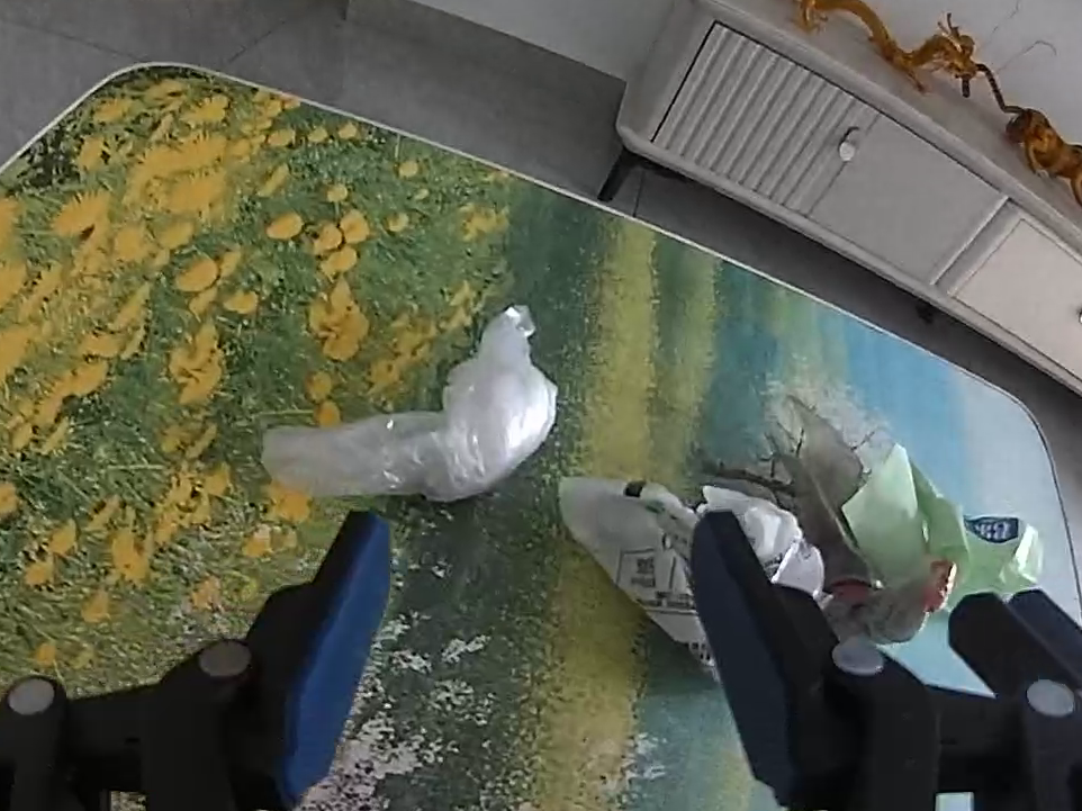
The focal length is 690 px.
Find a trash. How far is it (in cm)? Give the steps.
Location: (498, 401)
Edge pixels: (312, 494), (545, 375)
Size in the image = √((545 - 312)² + (494 - 375)²) = 262 px
Physical size ≈ 8.0 cm
Distance from the camera = focal length × physical size / size in the image = 690 × 8.0 / 262 = 21.1 cm
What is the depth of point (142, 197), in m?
0.252
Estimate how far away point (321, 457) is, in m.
0.189
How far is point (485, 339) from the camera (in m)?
0.234
